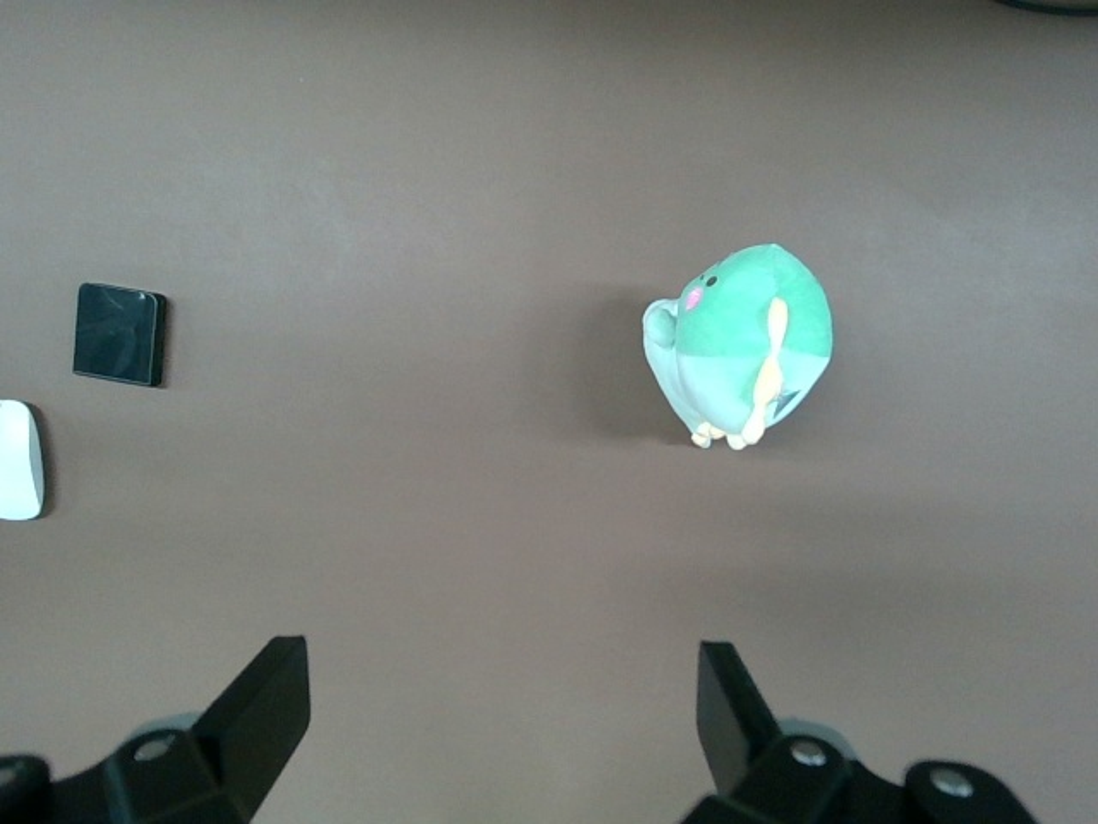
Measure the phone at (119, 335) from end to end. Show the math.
Real span ≈ 8.6 cm
Opposite edges: (116, 380), (123, 286)
Span in pixels = sqrt((123 - 116)^2 + (380 - 286)^2) = 94 px
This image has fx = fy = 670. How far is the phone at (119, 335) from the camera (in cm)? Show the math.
Depth = focal length * real span / span in pixels = 670 * 8.6 / 94 = 61.3 cm
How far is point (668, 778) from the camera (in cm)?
65.0
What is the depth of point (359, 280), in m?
0.597
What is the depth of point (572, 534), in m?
0.621
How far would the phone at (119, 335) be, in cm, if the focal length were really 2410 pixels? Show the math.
Depth = focal length * real span / span in pixels = 2410 * 8.6 / 94 = 220.5 cm
